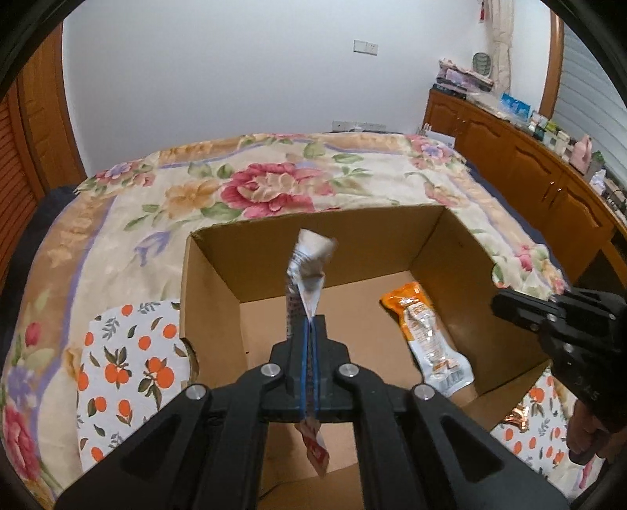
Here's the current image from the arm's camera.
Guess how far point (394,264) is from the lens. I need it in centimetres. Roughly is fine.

around 33 centimetres

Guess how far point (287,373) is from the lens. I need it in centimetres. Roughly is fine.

around 8 centimetres

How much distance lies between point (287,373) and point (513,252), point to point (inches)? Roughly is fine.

around 25 inches

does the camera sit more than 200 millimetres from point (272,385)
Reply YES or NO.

NO

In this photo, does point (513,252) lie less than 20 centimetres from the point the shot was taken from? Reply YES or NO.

NO

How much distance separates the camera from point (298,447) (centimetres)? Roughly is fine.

around 19 centimetres

